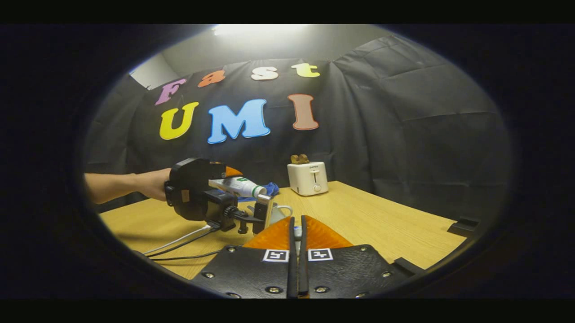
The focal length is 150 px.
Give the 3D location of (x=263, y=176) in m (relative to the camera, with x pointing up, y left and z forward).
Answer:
(-0.070, 0.144, 0.804)

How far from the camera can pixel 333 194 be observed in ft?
1.828

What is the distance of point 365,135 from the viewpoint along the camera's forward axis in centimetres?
72.0

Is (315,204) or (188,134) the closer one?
(315,204)

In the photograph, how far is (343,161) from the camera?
2.650 feet

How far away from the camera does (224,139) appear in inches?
30.04

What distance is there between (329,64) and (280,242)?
1.281 meters

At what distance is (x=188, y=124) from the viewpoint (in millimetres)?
757

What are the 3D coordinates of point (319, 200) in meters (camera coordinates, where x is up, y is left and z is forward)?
(-0.147, -0.115, 0.506)

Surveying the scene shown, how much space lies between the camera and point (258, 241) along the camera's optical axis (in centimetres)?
8.7

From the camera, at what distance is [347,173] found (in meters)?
0.800

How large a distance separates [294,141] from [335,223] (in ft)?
1.965

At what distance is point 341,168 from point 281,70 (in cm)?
90.5

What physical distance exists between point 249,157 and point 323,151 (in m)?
0.428

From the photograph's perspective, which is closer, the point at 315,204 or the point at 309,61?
the point at 315,204

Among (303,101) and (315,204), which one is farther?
(303,101)

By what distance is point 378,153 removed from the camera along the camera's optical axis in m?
0.660

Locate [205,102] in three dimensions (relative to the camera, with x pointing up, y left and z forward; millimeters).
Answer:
(489, 570, 789)

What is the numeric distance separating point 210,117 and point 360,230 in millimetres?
978

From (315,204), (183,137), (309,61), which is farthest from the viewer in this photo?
(309,61)

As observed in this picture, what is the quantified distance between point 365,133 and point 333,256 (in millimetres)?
820

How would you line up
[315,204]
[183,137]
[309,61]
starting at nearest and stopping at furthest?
[315,204] < [183,137] < [309,61]

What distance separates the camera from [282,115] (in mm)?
796
